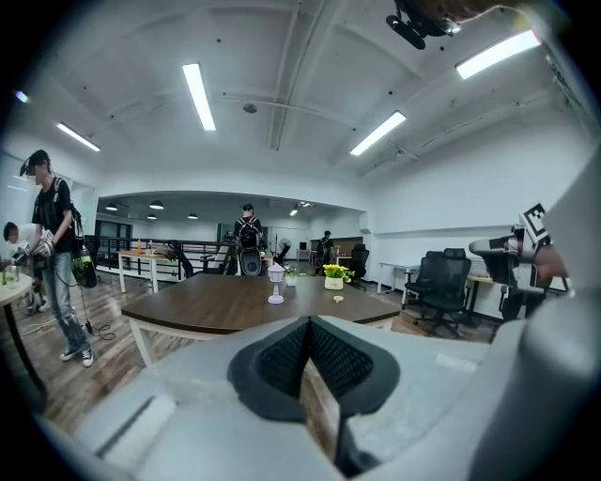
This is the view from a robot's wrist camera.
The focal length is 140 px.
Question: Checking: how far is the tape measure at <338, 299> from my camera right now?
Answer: Approximately 68.3 cm

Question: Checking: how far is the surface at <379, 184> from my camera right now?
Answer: Approximately 336.0 cm

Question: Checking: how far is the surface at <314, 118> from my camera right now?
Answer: Approximately 215.7 cm

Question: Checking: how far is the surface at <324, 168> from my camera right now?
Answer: Approximately 341.1 cm

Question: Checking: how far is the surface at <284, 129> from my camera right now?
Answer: Approximately 246.0 cm

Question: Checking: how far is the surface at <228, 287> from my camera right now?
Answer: Approximately 80.1 cm

